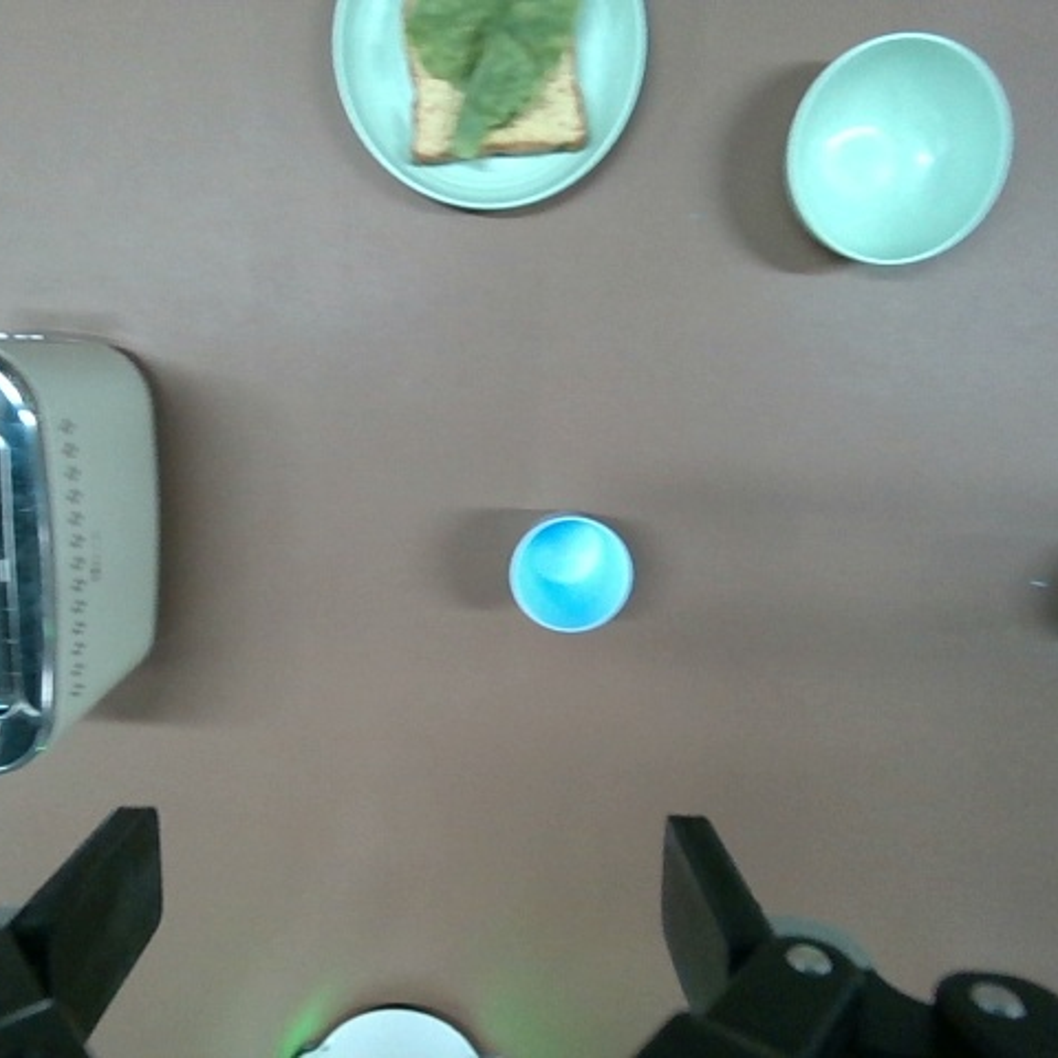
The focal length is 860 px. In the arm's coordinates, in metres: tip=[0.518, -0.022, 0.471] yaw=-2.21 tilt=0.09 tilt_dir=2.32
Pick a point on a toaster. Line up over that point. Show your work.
Toaster: pixel (7, 446)
Spot straight below the gripper: (463, 511)
Offset right in the image ~ -0.238 m
Offset up in the image ~ 0.066 m
Image right, in the arm's axes = (cos(yaw), sin(yaw)) = (cos(-2.21), sin(-2.21)) = (-0.597, -0.803)
Image up, in the arm's axes = (-sin(yaw), cos(yaw)) = (0.803, -0.597)
Move = offset right * image right + offset up * image up = -0.238 * (-0.597, -0.803) + 0.066 * (0.803, -0.597) = (0.195, 0.152) m
New position = tip + move = (0.518, -0.022) + (0.195, 0.152) = (0.713, 0.130) m
Distance to move = sqrt(0.195**2 + 0.152**2) = 0.247 m
Already lined up (within 0.02 m)? 0.247 >= 0.02, so no
